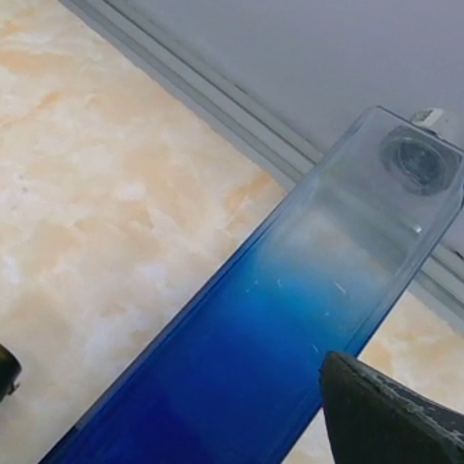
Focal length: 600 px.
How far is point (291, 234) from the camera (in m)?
0.236
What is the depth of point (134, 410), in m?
0.197
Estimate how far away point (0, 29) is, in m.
0.387
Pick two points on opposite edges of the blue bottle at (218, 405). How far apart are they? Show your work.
Physical size: about 5.8 cm
Endpoints: (151, 343), (279, 462)
Apparent size = sqrt((279 - 151)^2 + (462 - 343)^2) = 175 px
